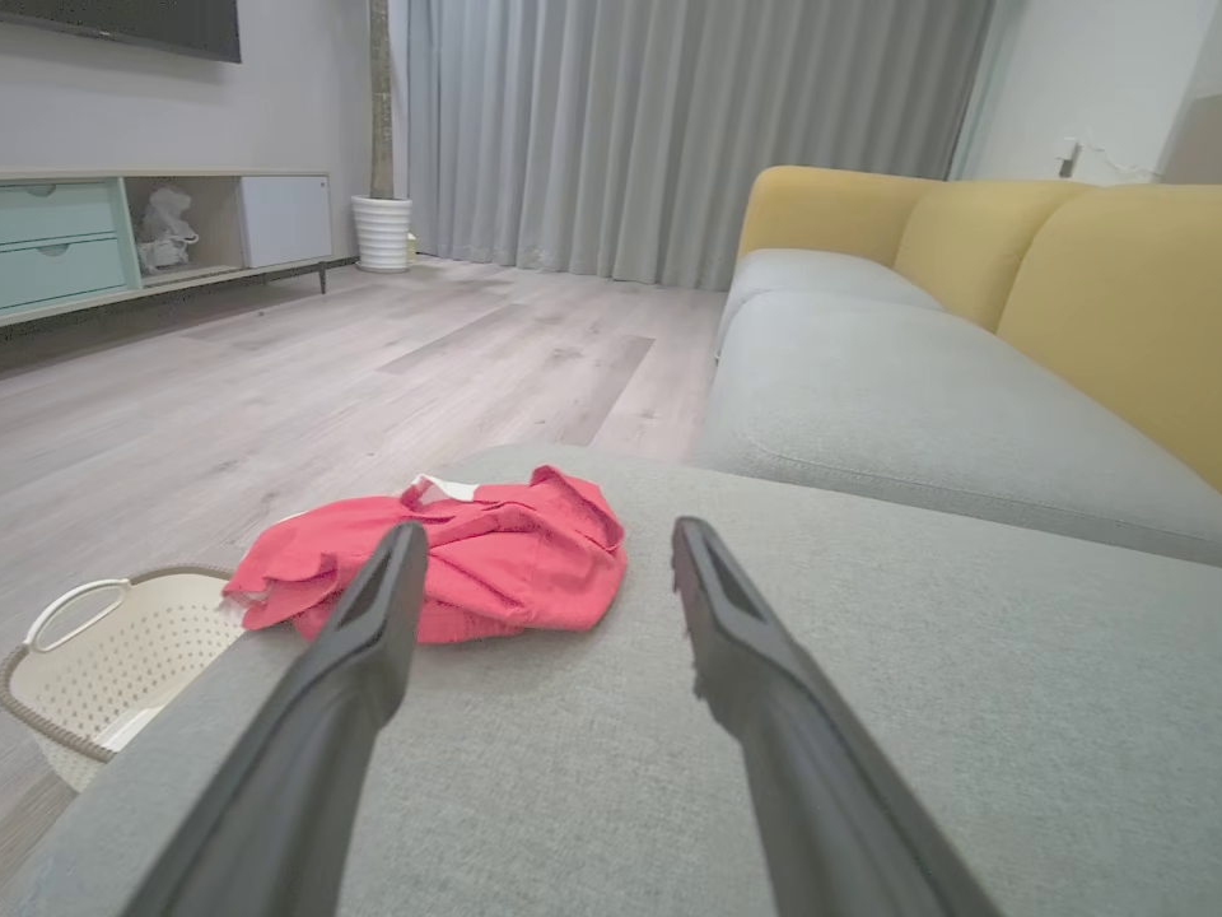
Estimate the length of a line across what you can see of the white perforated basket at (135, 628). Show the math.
True size ≈ 23.7 cm
Edges: (31, 731), (198, 567)
Apparent size = √((198 - 31)² + (731 - 567)²) = 234 px
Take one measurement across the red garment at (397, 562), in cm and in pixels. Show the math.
True size ≈ 22.5 cm
Edges: (233, 577), (620, 543)
Apparent size = √((620 - 233)² + (577 - 543)²) = 388 px
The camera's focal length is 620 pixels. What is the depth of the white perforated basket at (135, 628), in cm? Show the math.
Depth = focal length · true size / apparent size = 620 · 23.7 / 234 = 62.8 cm
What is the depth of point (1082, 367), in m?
1.066
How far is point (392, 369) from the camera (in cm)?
191.1
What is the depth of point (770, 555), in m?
0.400
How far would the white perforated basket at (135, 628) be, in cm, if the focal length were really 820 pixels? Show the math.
Depth = focal length · true size / apparent size = 820 · 23.7 / 234 = 83.1 cm
